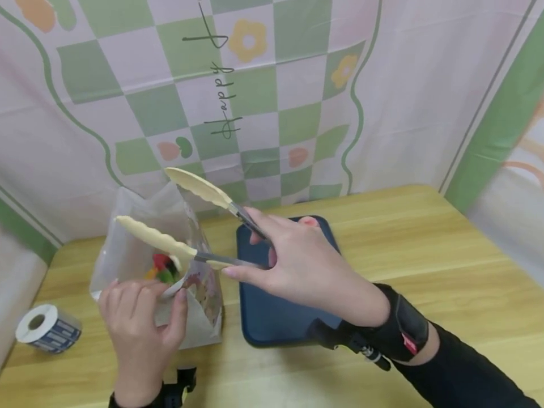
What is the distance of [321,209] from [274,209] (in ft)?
0.401

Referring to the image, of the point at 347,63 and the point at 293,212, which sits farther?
the point at 293,212

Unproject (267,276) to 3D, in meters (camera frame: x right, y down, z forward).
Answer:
(-0.004, 0.078, 0.261)

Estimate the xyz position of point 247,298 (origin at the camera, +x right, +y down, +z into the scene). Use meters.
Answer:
(-0.050, 0.209, 0.536)

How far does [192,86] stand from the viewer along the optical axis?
44.1 cm

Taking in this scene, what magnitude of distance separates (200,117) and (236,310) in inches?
16.13

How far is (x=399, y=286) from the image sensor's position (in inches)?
22.15

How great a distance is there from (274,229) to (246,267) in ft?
0.169

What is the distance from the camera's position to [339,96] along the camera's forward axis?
0.539 meters

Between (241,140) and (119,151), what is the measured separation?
0.788 feet

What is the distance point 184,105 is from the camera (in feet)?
1.518

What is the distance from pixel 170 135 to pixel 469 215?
0.678 meters

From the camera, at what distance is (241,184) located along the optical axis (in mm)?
644

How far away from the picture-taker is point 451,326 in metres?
0.489

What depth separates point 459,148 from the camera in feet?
2.096

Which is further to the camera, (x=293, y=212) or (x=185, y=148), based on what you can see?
(x=293, y=212)

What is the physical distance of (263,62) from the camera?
1.414ft

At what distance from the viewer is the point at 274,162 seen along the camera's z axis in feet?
1.985

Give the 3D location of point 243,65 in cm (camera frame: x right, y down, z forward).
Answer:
(-4.6, -24.4, 42.6)

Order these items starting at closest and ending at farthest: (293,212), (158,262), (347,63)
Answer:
(158,262)
(347,63)
(293,212)

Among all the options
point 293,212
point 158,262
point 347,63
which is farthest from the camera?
point 293,212

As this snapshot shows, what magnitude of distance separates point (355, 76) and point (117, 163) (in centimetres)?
49.3
